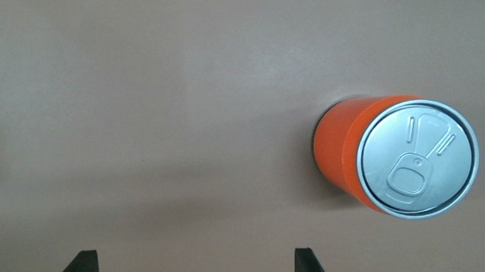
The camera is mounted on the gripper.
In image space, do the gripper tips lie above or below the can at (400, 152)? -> below
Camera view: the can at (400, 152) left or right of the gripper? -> right
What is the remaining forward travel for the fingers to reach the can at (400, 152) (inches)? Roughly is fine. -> 11
